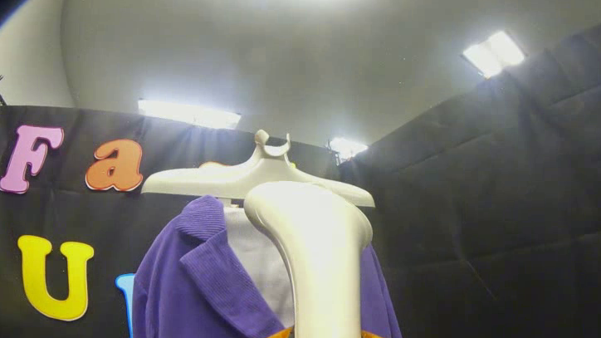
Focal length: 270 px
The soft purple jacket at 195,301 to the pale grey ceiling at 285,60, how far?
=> 2.17 meters
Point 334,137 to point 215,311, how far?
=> 3.01 meters
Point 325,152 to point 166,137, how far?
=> 0.80 meters
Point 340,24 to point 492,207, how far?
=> 1.82 meters
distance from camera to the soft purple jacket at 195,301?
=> 0.26 meters
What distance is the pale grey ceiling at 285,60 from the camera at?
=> 2.07 meters
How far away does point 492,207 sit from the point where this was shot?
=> 0.59 meters
